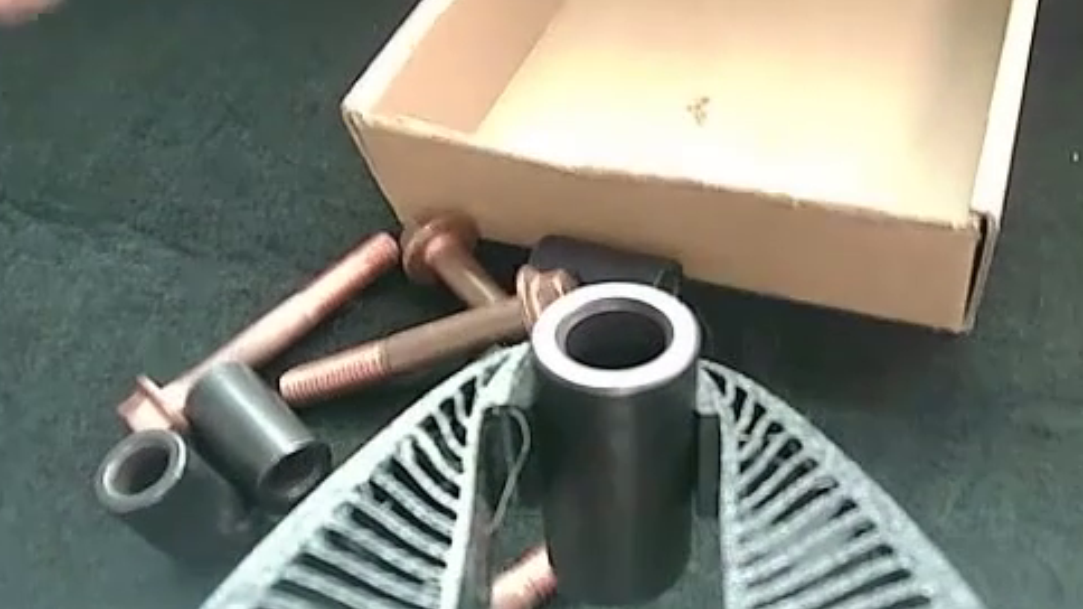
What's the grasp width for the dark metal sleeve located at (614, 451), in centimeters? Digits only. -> 1.9
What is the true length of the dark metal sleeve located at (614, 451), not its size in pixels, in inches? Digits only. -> 1.6
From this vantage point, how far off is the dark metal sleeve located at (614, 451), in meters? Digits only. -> 0.114
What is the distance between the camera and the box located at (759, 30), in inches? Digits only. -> 12.7
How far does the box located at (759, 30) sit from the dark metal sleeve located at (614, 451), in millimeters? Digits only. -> 228
